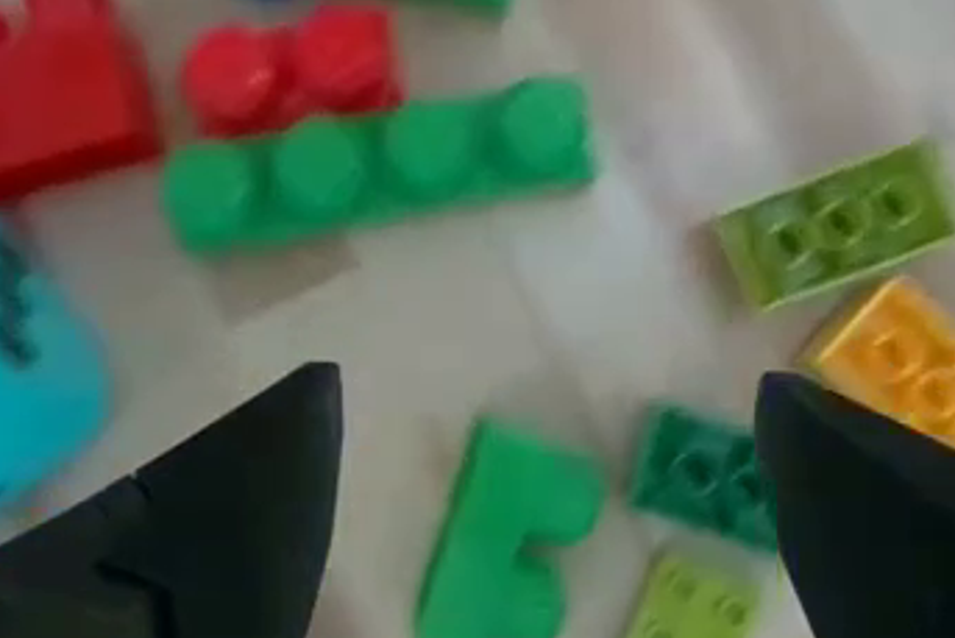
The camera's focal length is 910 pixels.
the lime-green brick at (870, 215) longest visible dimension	6.7cm
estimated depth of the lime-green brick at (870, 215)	25.8cm
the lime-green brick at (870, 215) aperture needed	3.1cm
